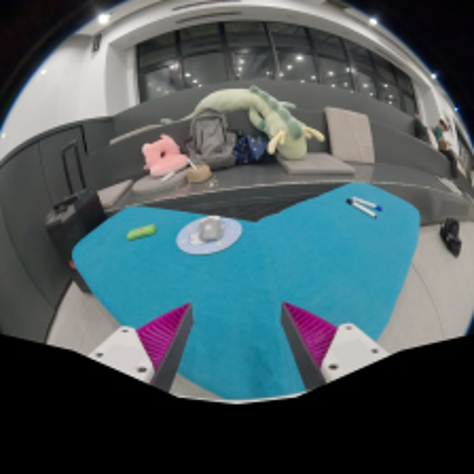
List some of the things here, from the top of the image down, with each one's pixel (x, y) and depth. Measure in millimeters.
1. beige cushion: [350, 132]; 1119 mm
2. green dragon plush toy: [286, 134]; 957 mm
3. gray backpack: [210, 142]; 1107 mm
4. dark blue bag: [248, 149]; 1156 mm
5. pink plush toy: [163, 157]; 1203 mm
6. beige cushion: [314, 161]; 1062 mm
7. beige cushion: [147, 185]; 1042 mm
8. beige cushion: [108, 195]; 1042 mm
9. green cylindrical object: [144, 231]; 589 mm
10. light blue plate: [231, 233]; 548 mm

